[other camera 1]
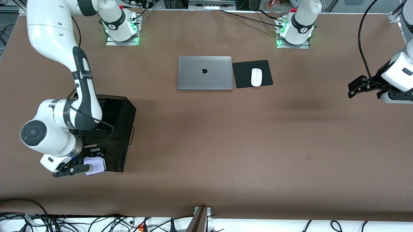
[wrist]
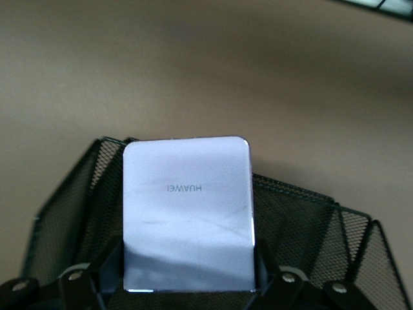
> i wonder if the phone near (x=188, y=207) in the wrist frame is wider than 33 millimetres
yes
